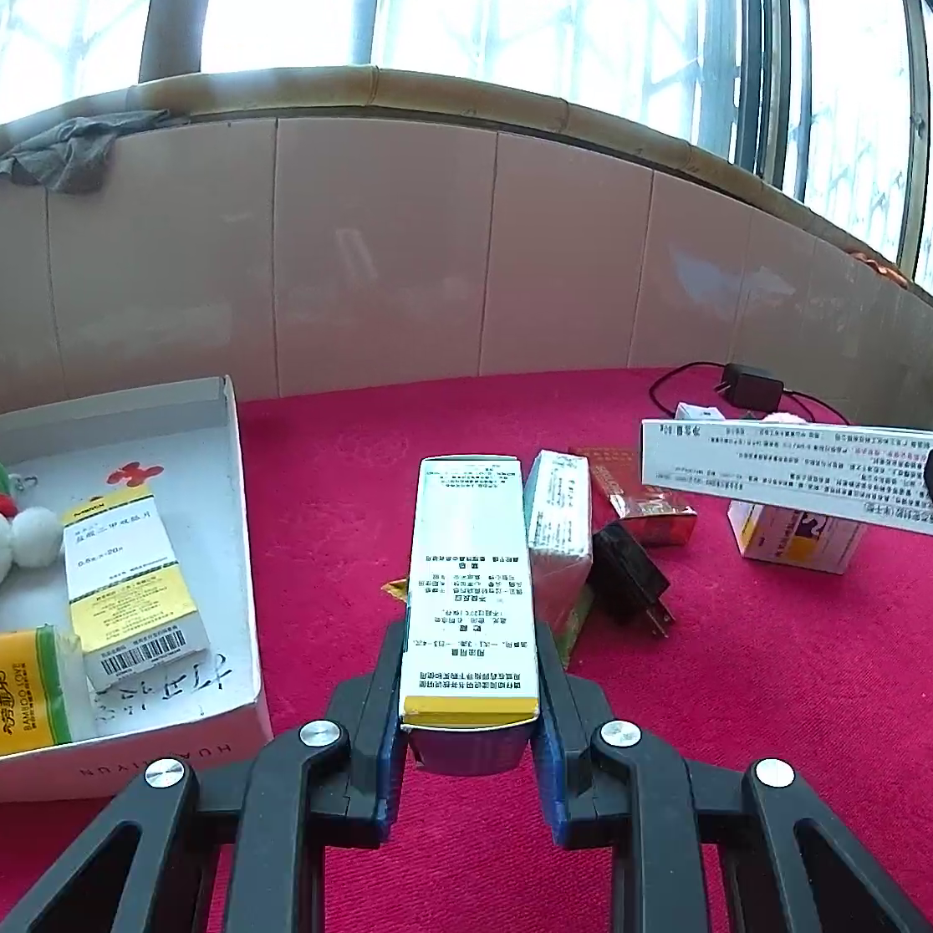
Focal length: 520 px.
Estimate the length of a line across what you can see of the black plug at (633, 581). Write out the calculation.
Real span ≈ 3.3 cm
Endpoints: (600, 606), (655, 565)
Span in the image = √((655 - 600)² + (606 - 565)²) = 69 px
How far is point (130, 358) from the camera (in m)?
0.358
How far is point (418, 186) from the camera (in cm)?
38.6
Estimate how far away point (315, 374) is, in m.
0.443
